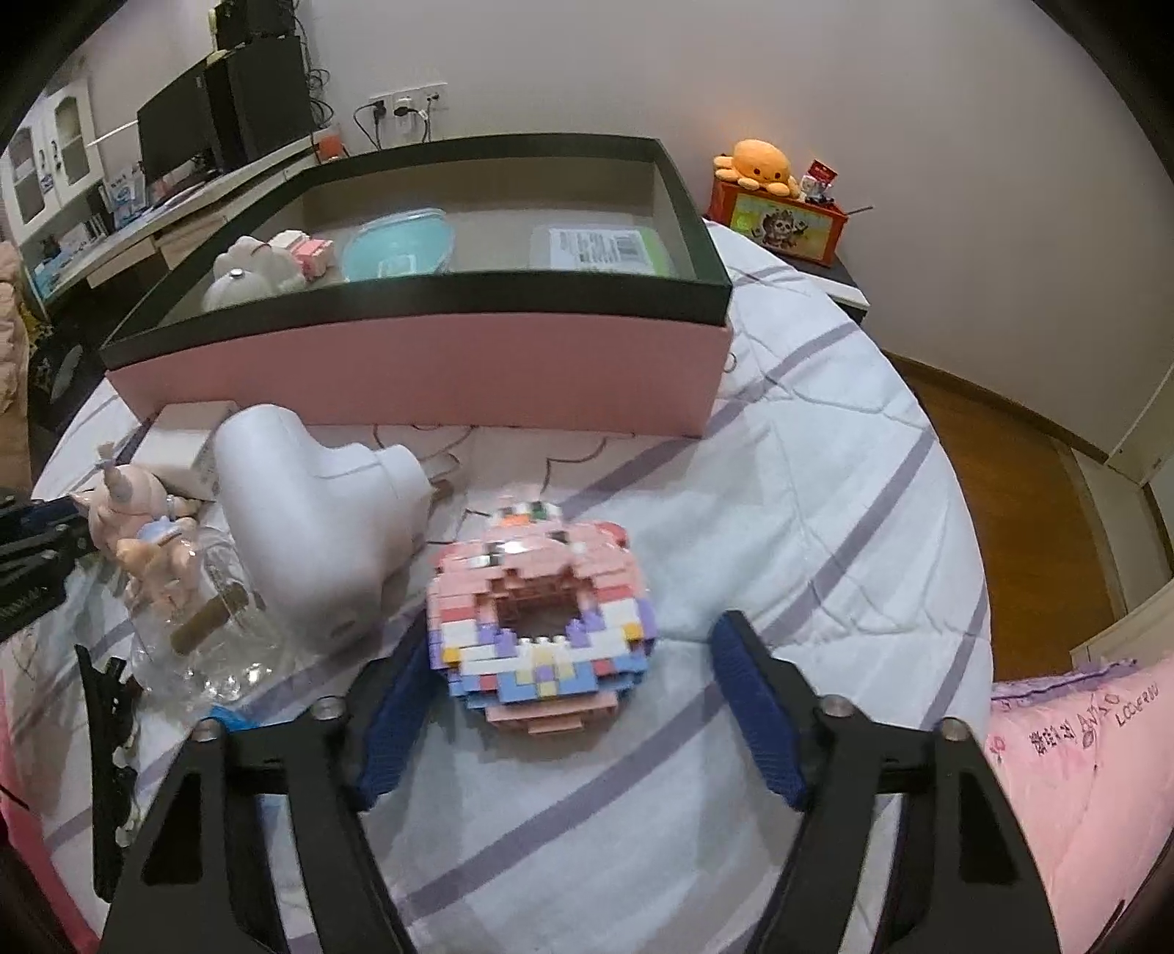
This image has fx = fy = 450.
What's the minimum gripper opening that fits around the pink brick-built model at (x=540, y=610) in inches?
Roughly 1.9 inches.
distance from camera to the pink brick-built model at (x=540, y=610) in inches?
That's 4.4 inches.
